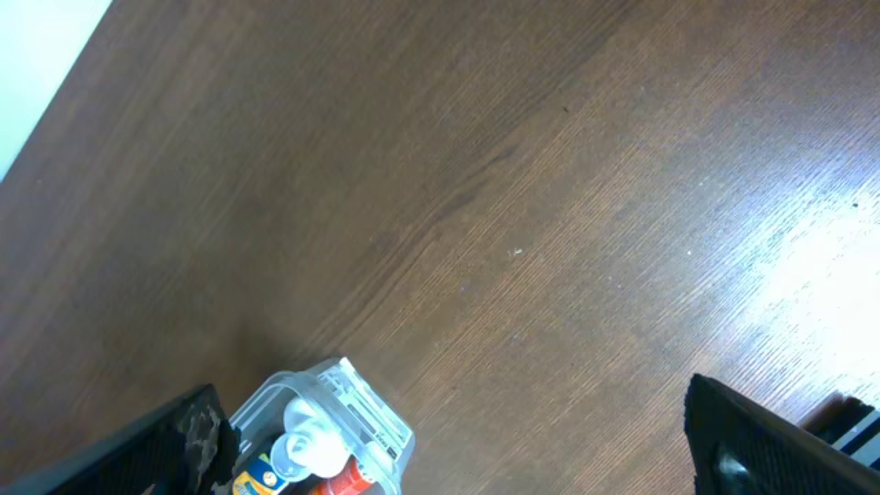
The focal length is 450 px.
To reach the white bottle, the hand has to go left.
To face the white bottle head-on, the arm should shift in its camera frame down.
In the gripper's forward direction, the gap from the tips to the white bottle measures 17.8cm.
